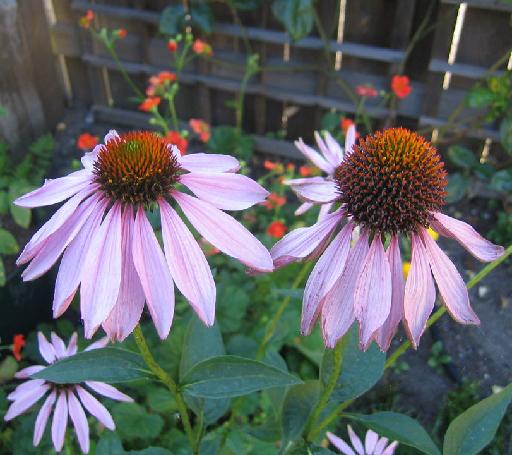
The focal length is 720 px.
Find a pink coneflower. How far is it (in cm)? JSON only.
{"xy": [132, 241], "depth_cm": 23.8}
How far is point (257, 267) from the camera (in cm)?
22.3
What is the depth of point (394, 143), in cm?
26.0
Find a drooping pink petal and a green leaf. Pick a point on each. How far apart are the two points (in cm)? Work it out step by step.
Drooping pink petal: pixel (101, 272), depth ≈ 22.5 cm
Green leaf: pixel (97, 368), depth ≈ 23.9 cm
Difference across the image ≈ 3.3 cm
Depth difference = 23.9 - 22.5 = 1.4 cm
Straight-line distance = √(difference across the image² + depth difference²) = √(3.3² + 1.4²) = 3.6 cm
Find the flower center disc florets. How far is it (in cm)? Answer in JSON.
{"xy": [391, 182], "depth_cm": 25.6}
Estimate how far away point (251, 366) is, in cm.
24.0
